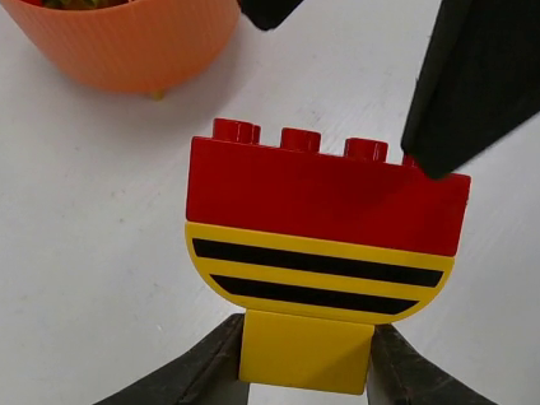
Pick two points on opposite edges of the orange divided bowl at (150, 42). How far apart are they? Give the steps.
Real size ≈ 12.5 cm
Edge pixels: (19, 26), (233, 26)
Apparent size = 233 − 19 = 214 px
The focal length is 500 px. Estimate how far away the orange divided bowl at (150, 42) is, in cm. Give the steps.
Depth = focal length × real size ÷ apparent size = 500 × 12.5 ÷ 214 = 29.2 cm
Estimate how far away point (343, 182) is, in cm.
11.5
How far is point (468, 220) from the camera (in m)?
0.33
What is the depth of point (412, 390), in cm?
8.7
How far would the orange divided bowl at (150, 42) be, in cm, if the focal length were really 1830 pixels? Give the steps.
Depth = focal length × real size ÷ apparent size = 1830 × 12.5 ÷ 214 = 106.9 cm
